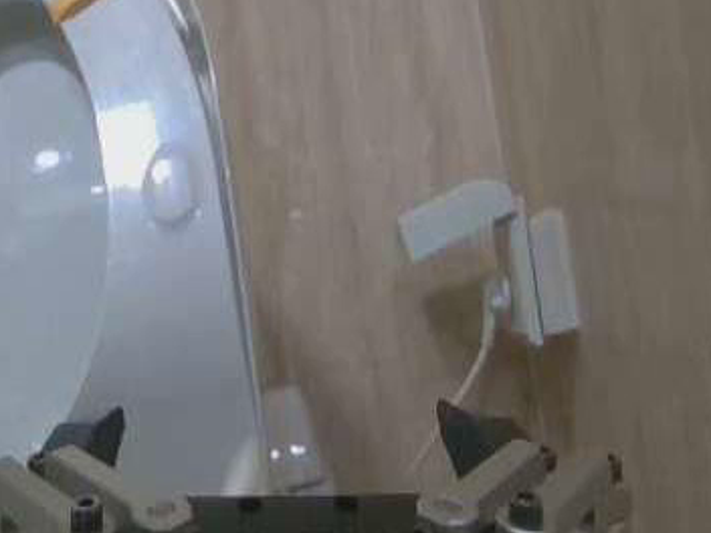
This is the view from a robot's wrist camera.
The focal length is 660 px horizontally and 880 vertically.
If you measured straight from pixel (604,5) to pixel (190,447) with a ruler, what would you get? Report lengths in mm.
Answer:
362
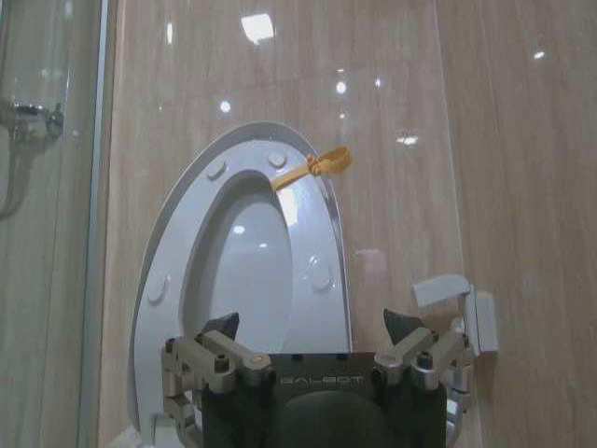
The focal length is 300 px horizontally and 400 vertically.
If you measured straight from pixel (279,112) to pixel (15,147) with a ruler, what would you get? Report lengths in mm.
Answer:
865
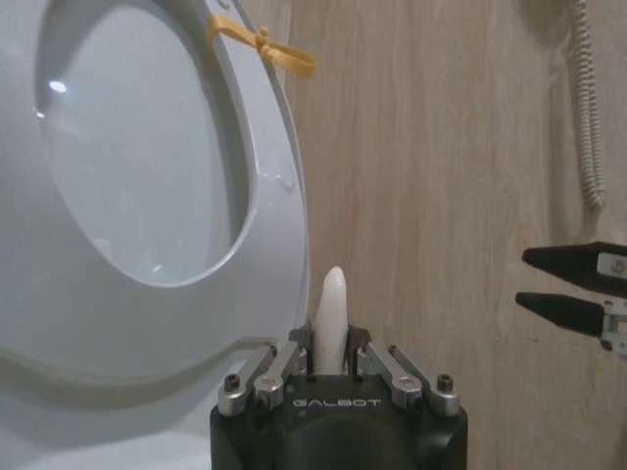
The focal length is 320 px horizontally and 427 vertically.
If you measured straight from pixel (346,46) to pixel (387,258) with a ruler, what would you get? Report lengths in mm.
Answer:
449
